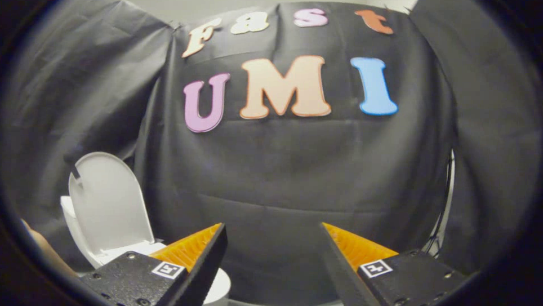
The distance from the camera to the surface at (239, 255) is 0.64 m.
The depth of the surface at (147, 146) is 0.79 m.
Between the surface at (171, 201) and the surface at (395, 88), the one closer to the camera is the surface at (395, 88).
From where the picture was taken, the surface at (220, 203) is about 0.70 m away.
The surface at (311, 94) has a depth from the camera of 0.64 m.
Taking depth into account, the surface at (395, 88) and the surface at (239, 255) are 1.01 m apart.
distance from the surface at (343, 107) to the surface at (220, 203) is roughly 0.64 m
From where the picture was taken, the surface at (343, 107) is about 0.60 m away.
